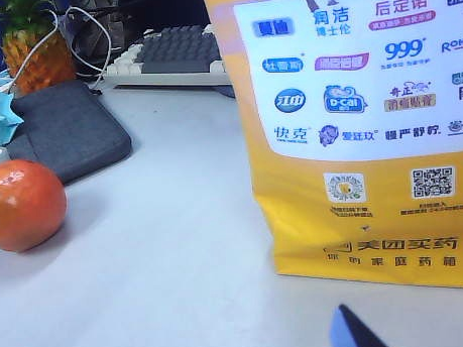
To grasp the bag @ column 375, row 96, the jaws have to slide right.
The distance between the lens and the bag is 21.1 centimetres.
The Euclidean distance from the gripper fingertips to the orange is 31.3 centimetres.
